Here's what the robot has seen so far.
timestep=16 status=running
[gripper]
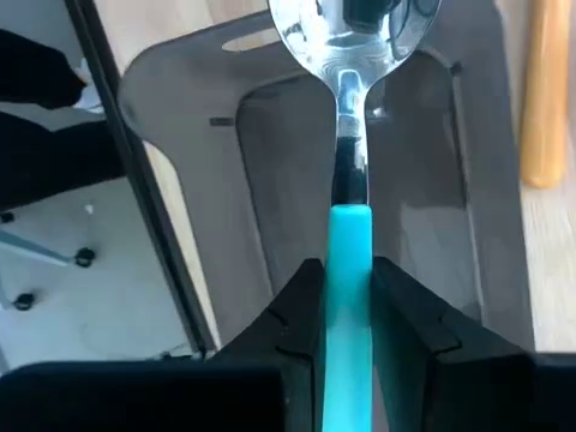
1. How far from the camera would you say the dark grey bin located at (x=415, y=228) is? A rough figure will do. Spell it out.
Eight inches.
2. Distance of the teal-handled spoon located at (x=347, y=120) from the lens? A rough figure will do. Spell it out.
Four inches.
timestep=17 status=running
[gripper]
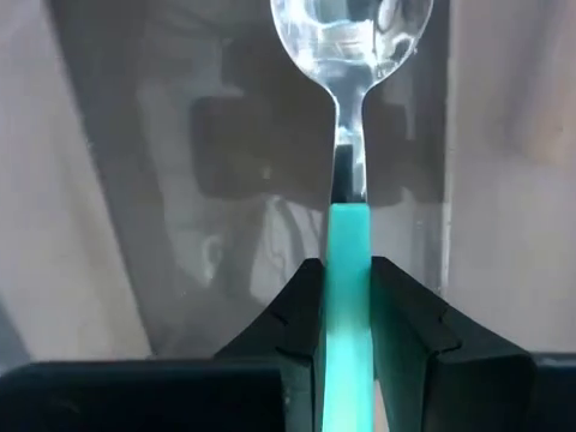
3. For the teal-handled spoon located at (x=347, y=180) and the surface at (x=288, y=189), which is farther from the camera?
The surface at (x=288, y=189).
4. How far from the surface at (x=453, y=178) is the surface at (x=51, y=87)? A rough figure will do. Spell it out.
Five inches.
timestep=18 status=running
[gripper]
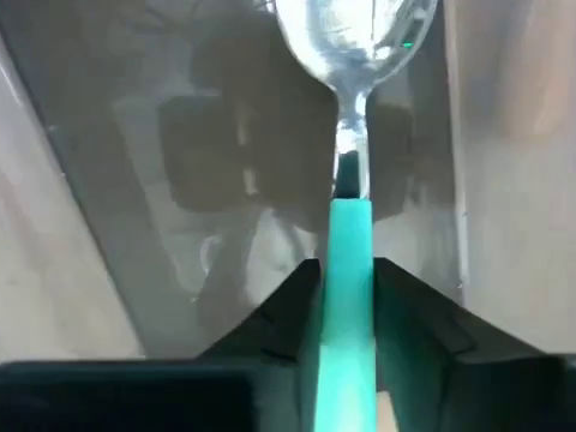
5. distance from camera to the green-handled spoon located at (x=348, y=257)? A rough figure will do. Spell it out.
Four inches.
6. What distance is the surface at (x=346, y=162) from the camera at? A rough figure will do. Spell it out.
Four inches.
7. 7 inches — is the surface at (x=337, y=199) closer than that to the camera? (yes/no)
Yes.
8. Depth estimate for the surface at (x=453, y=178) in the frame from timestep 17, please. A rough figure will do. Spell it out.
Five inches.
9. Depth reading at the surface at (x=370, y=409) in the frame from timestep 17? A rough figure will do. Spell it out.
Three inches.
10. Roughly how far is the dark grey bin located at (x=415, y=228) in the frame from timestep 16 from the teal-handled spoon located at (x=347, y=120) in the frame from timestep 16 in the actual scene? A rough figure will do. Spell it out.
Five inches.
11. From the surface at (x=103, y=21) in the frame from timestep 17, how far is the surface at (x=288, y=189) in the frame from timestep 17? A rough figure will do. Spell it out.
Three inches.
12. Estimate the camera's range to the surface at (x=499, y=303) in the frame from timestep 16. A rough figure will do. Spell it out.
Eight inches.
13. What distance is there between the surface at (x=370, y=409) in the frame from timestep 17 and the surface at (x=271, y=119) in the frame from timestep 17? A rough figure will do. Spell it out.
Three inches.
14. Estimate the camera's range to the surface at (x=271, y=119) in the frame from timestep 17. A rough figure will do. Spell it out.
Five inches.
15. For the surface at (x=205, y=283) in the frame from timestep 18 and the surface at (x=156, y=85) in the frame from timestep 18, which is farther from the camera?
The surface at (x=205, y=283) in the frame from timestep 18.
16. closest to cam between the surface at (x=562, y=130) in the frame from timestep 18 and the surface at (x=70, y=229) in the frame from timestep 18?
The surface at (x=562, y=130) in the frame from timestep 18.
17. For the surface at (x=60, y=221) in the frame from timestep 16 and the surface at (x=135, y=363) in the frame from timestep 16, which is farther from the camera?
The surface at (x=60, y=221) in the frame from timestep 16.
